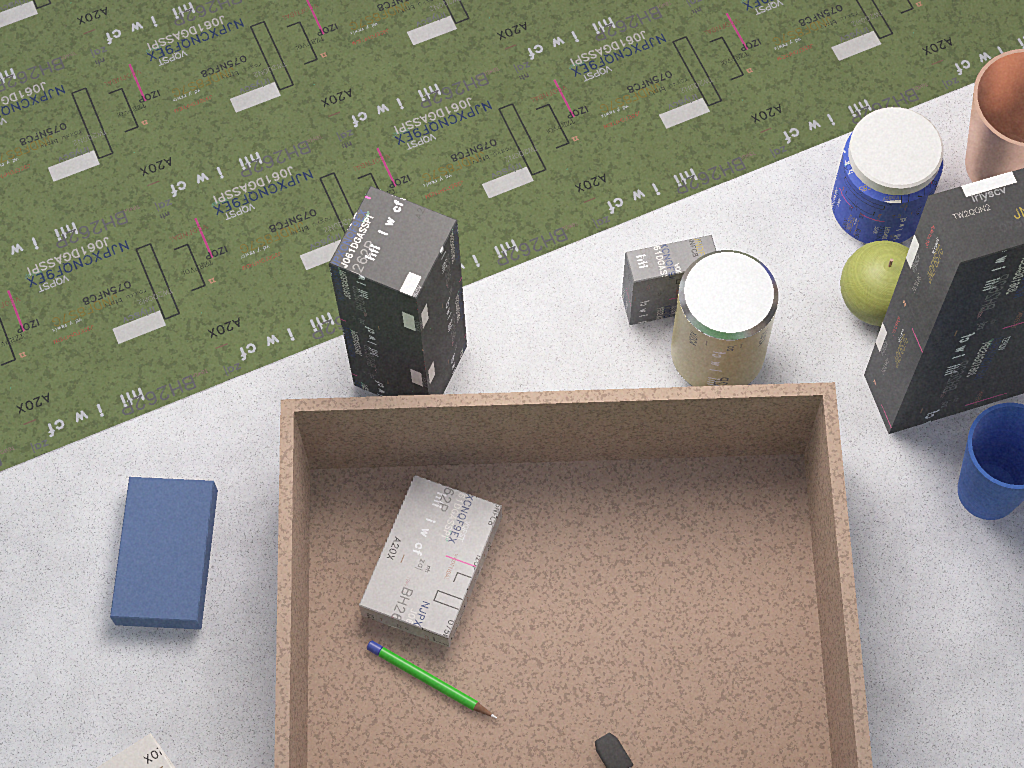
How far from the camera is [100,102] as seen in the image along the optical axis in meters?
2.531

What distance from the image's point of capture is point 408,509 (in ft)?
5.114

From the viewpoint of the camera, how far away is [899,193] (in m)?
1.593

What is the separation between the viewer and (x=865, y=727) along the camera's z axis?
4.585 ft

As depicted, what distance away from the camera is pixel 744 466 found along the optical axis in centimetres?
159.7

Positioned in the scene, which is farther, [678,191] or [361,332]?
[678,191]

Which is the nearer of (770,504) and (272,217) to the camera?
(770,504)

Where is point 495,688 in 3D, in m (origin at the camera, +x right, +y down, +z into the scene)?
(-0.012, 0.224, 1.531)

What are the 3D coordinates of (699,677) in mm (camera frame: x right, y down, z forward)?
(138, 217, 1532)

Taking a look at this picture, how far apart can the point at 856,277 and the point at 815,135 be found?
0.927m

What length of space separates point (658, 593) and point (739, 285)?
0.238 metres

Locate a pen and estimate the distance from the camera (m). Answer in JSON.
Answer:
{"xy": [427, 678], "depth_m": 1.527}

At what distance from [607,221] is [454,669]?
1018mm

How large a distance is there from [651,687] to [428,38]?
1.237 meters

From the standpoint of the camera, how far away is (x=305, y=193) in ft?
8.131

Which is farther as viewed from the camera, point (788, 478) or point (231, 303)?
point (231, 303)

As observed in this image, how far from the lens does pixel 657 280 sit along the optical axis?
1583 millimetres

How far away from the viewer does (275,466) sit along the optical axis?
63.21 inches
